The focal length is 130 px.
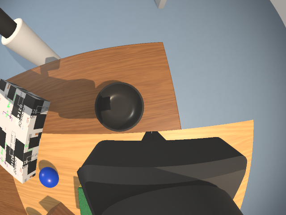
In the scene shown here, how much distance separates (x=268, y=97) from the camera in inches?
44.63

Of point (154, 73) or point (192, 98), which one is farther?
point (192, 98)

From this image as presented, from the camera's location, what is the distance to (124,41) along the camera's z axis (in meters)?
0.95

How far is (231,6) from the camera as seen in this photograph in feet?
3.87

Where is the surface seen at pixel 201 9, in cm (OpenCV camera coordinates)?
(64.5, -108.5, 108.1)

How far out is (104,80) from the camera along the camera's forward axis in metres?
0.23

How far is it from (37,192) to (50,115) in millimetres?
202

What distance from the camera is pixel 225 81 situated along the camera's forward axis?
1.04m

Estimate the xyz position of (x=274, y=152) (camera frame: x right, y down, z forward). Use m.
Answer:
(1.830, 0.626, 1.115)

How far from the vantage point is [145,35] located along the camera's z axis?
97.1cm

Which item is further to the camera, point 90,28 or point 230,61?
point 230,61

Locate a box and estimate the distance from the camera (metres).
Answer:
[20,129], 0.159 metres

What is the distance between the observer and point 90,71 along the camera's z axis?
0.764ft

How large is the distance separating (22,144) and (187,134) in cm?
31.4

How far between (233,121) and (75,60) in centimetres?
128.4

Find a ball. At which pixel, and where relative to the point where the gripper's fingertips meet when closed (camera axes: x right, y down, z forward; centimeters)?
(49,177), offset (-17.9, 9.6, 4.4)

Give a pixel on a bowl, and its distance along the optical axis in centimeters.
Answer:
(119,106), 23.2 centimeters

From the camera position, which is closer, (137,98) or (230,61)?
(137,98)

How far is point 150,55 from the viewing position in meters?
0.25

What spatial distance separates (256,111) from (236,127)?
1.30m
